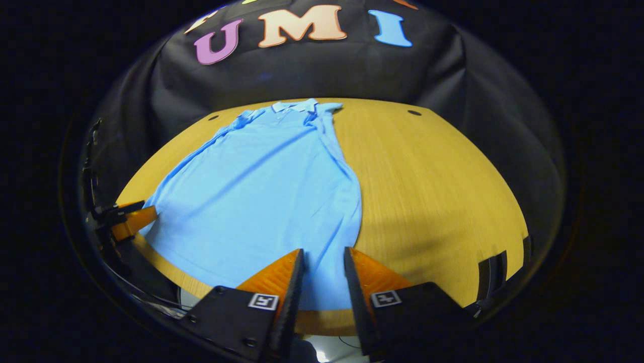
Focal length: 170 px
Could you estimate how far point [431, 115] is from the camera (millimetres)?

~488 mm

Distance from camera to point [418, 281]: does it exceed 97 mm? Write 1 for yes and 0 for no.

1

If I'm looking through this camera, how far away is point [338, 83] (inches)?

~21.6 in

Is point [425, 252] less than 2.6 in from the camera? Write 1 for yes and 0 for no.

0

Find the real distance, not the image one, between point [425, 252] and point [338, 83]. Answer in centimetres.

~70.2 cm

